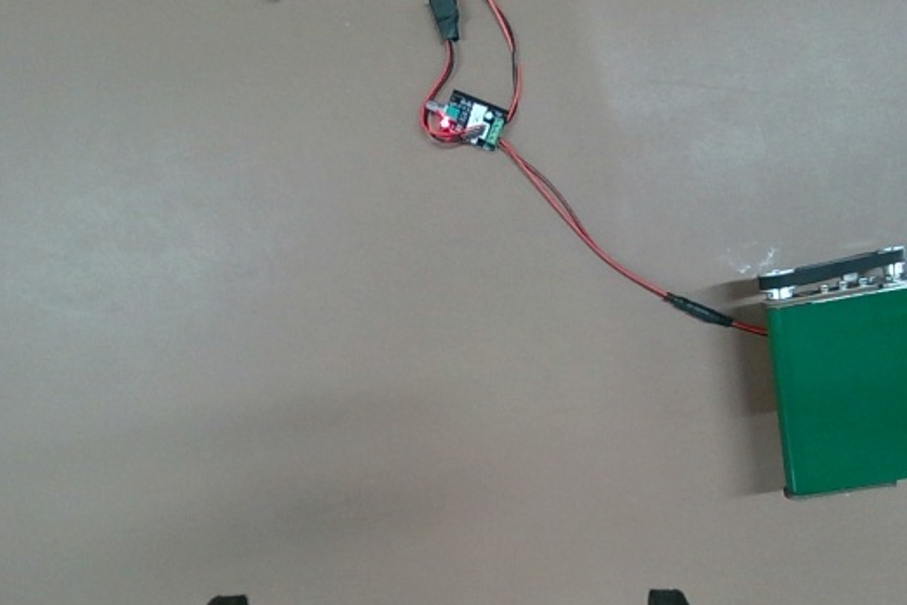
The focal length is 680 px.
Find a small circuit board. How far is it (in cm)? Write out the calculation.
Location: (464, 112)
Edge pixels: (445, 108), (501, 132)
Span in the image = √((501 − 445)² + (132 − 108)²) = 61 px
Physical span ≈ 4.9 cm
Depth = focal length × physical span ÷ span in the image = 680 × 4.9 ÷ 61 = 54.6 cm
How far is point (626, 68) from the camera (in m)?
0.544
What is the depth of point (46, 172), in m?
0.577
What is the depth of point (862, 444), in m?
0.512
